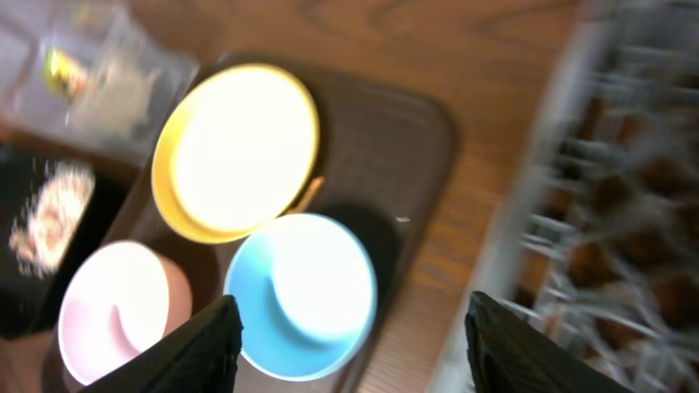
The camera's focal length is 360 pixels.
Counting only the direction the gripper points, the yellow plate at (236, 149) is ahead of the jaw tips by 28.7 centimeters.
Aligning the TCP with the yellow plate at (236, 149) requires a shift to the left.
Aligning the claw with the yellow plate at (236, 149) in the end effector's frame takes 11.8 centimeters left and 4.0 centimeters down.
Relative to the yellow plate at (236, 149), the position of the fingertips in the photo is lower.
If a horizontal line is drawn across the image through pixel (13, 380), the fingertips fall above it.
